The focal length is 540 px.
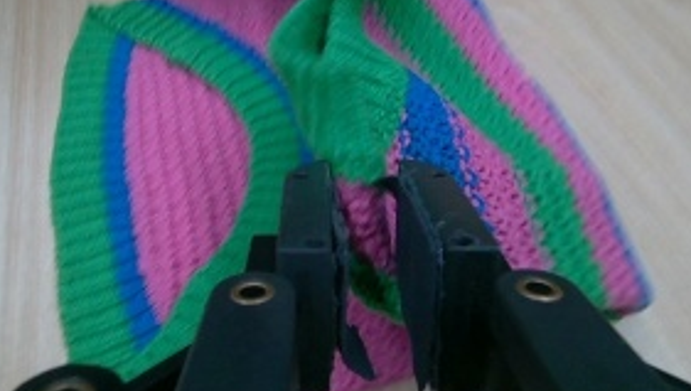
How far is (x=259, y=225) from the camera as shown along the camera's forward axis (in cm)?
16.1

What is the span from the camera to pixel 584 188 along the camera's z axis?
0.509ft

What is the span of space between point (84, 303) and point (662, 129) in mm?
203

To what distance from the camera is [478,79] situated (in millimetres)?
181

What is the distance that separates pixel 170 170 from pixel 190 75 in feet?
0.134

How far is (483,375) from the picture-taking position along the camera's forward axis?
0.078 m

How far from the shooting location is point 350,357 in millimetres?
132

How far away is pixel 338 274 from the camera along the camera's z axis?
0.081 m

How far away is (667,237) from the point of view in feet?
0.579

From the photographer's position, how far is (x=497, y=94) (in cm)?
17.8

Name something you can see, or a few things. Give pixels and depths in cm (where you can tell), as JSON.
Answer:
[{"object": "knit", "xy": [170, 156], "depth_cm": 17.5}, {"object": "twisted green band", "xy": [343, 57]}]

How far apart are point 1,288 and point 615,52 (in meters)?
0.234

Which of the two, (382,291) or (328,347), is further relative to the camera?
(382,291)

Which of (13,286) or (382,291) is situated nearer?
(382,291)

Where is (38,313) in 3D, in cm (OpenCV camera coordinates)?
(-8.6, 3.3, 14.7)

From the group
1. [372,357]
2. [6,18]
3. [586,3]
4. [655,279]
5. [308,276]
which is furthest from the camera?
[586,3]

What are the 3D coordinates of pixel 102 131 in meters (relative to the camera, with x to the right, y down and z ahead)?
(-0.083, -0.022, 0.178)

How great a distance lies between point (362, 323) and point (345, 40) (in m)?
0.076
